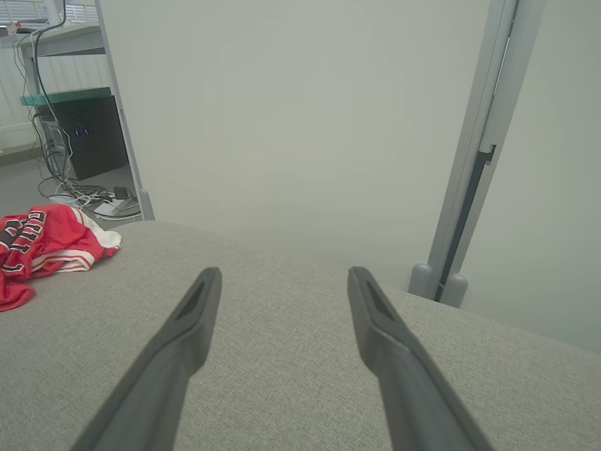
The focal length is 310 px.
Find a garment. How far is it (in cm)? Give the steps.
Location: (27, 253)
Edges: (8, 215), (40, 277)
Apparent span = √((40 - 8)² + (277 - 215)²) = 70 px
True span ≈ 10.0 cm
Depth = focal length · true span / apparent span = 310 · 10.0 / 70 = 44.3 cm
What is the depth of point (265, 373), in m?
0.29
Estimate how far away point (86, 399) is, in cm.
27.1
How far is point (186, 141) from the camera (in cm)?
92.1
